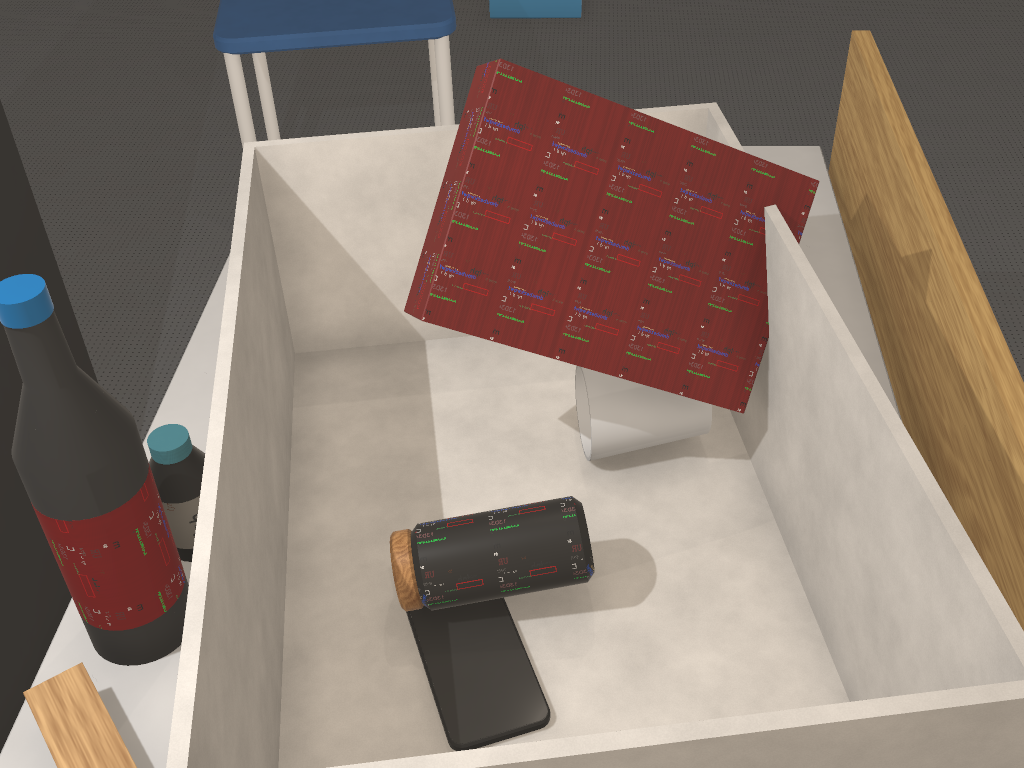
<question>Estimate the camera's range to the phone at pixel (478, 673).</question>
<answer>30.7 in</answer>
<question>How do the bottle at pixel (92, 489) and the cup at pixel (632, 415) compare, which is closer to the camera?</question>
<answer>the bottle</answer>
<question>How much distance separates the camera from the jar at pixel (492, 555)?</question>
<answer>30.9 in</answer>
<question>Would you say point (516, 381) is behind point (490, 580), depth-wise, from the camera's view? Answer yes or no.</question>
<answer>yes</answer>
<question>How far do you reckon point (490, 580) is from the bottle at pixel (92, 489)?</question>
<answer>10.6 in</answer>
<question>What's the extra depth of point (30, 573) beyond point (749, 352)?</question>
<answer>25.3 in</answer>
